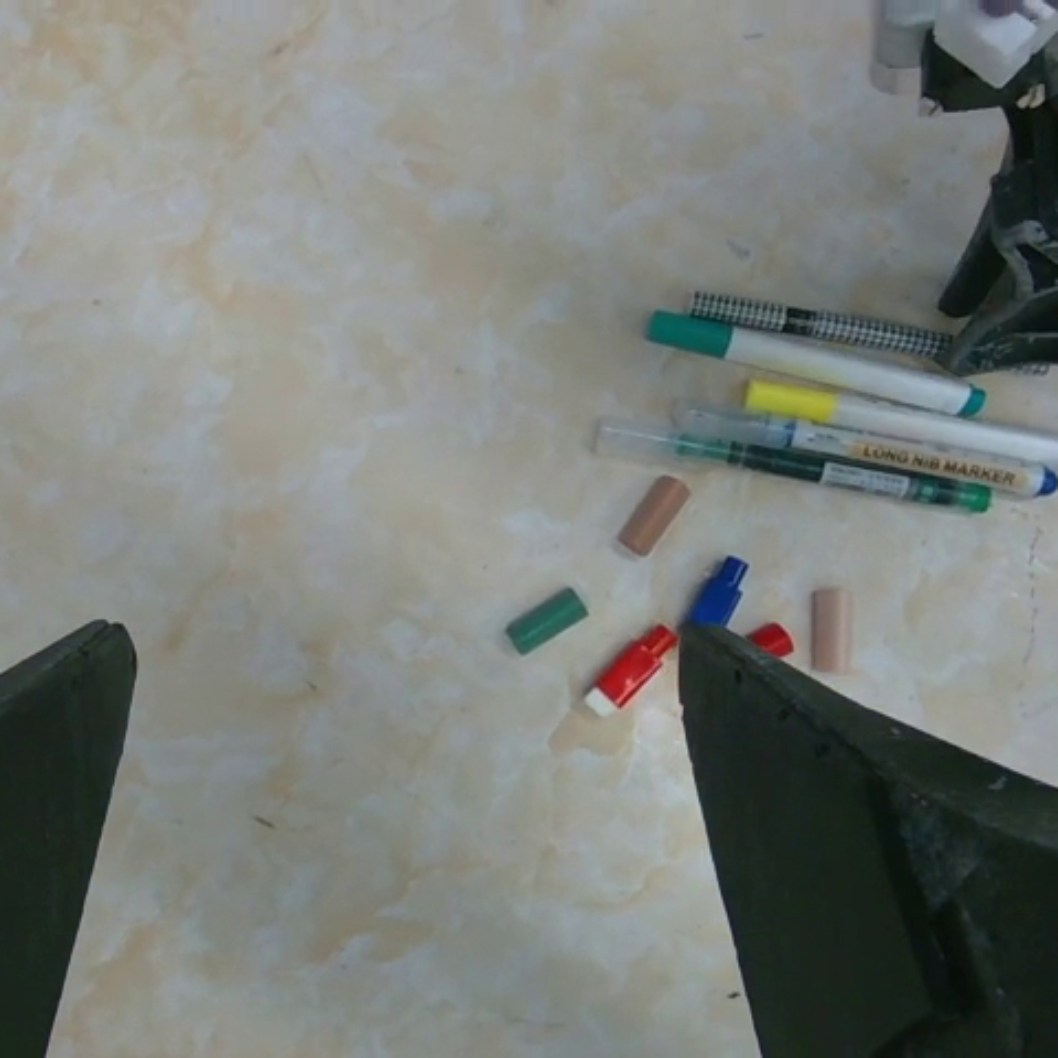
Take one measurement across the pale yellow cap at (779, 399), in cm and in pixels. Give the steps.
True size: about 3.1 cm
Edge pixels: (748, 395), (833, 408)
Size in pixels = sqrt((833 - 748)^2 + (408 - 395)^2) = 86 px
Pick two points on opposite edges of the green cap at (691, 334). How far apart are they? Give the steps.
True size: about 3.1 cm
Edge pixels: (648, 324), (730, 343)
Size in pixels = sqrt((730 - 648)^2 + (343 - 324)^2) = 84 px
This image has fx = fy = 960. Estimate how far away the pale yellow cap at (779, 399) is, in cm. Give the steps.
Depth = focal length * true size / size in pixels = 960 * 3.1 / 86 = 34.6 cm
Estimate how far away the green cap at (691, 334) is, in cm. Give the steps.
Depth = focal length * true size / size in pixels = 960 * 3.1 / 84 = 35.4 cm
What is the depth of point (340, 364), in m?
0.39
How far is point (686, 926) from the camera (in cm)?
34.4
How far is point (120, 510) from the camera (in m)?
0.40
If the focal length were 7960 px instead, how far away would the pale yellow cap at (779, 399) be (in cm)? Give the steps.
Depth = focal length * true size / size in pixels = 7960 * 3.1 / 86 = 286.9 cm
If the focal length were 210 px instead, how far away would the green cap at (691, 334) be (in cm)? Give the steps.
Depth = focal length * true size / size in pixels = 210 * 3.1 / 84 = 7.8 cm
